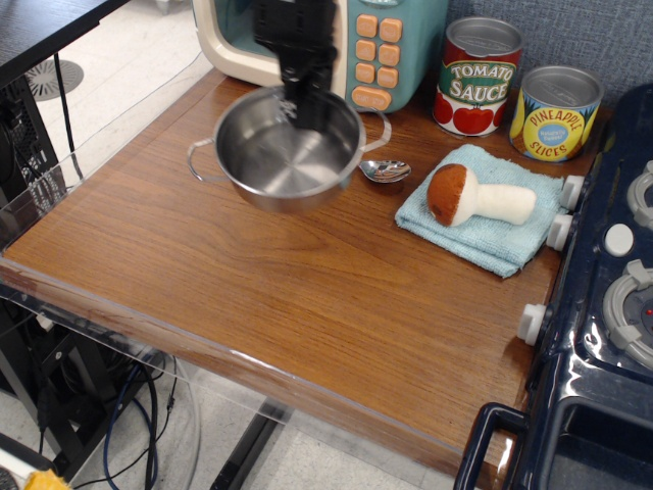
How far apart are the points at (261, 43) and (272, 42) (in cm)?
0.8
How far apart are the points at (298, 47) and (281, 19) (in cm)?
2.0
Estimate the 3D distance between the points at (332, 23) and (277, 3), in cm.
4.4
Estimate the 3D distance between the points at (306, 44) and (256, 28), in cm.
3.4
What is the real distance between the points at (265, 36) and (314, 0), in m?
0.04
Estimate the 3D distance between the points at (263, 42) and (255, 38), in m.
0.007
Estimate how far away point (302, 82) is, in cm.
40.6
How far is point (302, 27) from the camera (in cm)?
39.0
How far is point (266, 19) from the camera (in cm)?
39.3
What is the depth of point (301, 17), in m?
0.39
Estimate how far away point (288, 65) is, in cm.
38.5
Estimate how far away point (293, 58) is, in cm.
39.1
